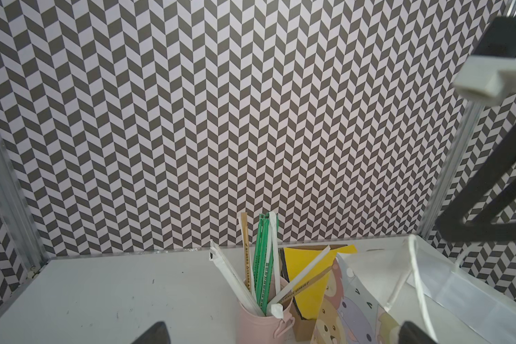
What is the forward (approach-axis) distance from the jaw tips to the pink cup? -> 18.0 cm.
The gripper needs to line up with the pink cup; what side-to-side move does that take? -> 2.4 cm to the left.
